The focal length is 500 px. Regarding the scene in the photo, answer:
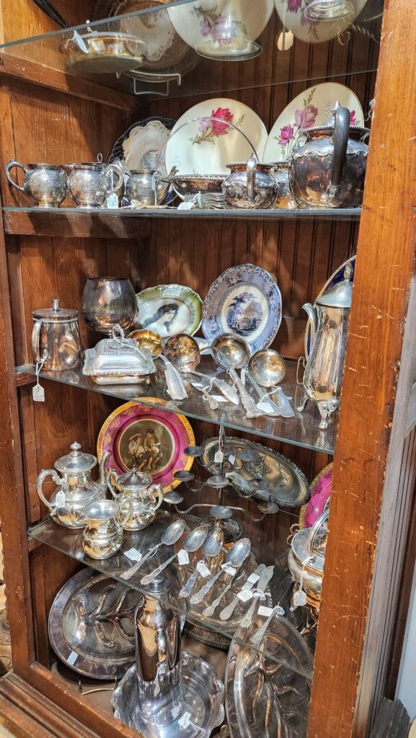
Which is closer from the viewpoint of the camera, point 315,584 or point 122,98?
point 315,584

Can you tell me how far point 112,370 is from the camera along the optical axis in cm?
115

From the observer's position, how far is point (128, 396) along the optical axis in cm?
110

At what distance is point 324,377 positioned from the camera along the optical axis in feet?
2.83

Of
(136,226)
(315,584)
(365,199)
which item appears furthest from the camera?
(136,226)

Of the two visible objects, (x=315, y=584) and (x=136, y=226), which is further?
(x=136, y=226)

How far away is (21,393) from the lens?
123 cm

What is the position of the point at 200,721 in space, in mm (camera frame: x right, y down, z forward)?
(-18, 874, 1245)

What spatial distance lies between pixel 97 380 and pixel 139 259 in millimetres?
483

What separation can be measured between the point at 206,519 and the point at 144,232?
81cm

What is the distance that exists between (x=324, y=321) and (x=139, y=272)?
2.54ft

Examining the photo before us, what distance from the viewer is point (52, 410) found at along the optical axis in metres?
1.33

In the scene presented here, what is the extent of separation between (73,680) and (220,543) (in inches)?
23.7

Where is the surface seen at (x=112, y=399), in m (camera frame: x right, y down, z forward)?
(-0.29, 0.09, 1.52)

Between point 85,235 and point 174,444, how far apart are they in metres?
0.62

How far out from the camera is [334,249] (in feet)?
3.78

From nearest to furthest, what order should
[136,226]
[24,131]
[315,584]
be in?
[315,584] < [24,131] < [136,226]

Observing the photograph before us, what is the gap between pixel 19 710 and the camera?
129 centimetres

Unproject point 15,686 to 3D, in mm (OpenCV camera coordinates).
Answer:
(-515, 849, 1343)

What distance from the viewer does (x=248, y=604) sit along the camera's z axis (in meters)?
1.09

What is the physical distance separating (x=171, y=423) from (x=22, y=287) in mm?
543

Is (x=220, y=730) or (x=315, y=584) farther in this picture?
(x=220, y=730)

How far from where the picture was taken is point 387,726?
1121mm
